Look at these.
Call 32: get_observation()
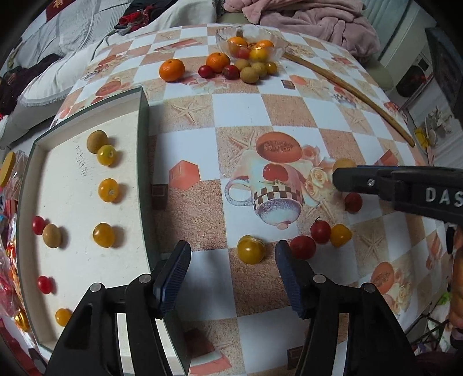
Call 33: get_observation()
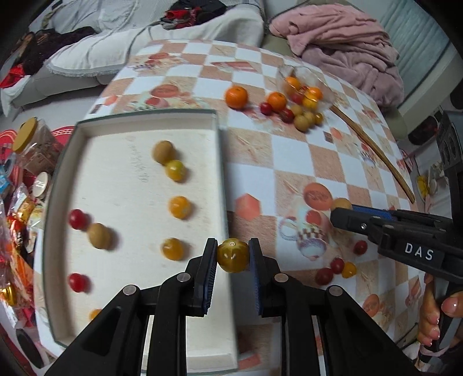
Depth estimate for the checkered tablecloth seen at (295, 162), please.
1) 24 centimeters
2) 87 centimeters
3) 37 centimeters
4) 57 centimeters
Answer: 1
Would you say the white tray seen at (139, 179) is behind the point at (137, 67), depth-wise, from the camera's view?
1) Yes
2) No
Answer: 2
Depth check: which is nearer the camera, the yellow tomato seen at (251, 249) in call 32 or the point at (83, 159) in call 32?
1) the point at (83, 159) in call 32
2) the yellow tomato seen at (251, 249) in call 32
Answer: 2
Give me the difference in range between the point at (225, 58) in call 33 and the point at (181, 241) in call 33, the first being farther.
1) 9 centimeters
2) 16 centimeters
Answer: 2
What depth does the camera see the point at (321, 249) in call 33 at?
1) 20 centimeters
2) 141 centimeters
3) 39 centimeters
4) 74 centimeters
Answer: 1
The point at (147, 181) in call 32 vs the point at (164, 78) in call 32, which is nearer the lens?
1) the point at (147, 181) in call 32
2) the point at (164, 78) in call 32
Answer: 1
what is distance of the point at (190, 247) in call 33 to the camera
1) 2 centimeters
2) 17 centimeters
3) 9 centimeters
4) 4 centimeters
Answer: 2
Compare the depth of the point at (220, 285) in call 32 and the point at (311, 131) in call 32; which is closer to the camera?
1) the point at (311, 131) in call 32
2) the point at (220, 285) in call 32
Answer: 2
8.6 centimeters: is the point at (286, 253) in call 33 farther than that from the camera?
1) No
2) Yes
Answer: 2
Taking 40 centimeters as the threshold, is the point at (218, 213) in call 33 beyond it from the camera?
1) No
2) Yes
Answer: 1
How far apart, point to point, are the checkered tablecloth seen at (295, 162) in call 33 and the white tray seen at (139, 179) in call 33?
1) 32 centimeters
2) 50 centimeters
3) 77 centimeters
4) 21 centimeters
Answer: 4
